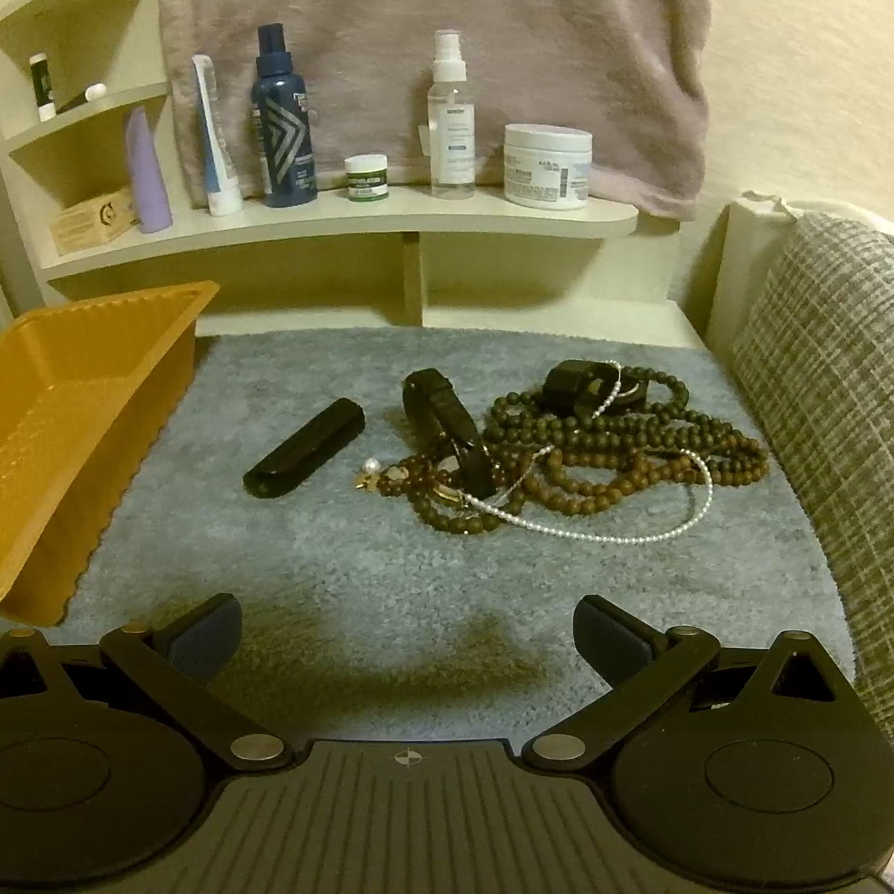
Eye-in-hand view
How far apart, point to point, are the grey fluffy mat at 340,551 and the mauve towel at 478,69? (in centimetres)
I'd say 35 cm.
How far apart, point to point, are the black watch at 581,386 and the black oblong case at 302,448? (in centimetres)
I'd say 16 cm.
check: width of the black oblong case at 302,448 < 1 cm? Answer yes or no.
no
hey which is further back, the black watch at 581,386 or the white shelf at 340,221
It's the white shelf.
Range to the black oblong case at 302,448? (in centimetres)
It's about 27 cm away.
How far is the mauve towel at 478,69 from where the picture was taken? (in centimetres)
About 29 cm from the camera.
